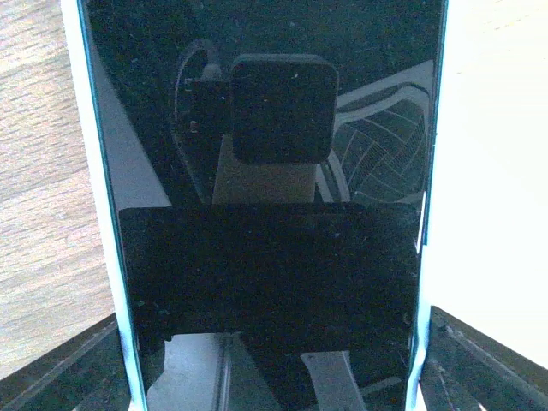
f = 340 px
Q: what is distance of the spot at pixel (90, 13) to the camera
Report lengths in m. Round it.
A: ~0.06 m
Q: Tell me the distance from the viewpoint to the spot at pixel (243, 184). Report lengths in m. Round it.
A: ~0.07 m
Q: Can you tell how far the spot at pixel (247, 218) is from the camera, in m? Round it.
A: ~0.07 m
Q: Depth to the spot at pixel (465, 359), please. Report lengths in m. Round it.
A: ~0.06 m
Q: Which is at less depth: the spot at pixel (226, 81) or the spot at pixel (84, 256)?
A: the spot at pixel (226, 81)
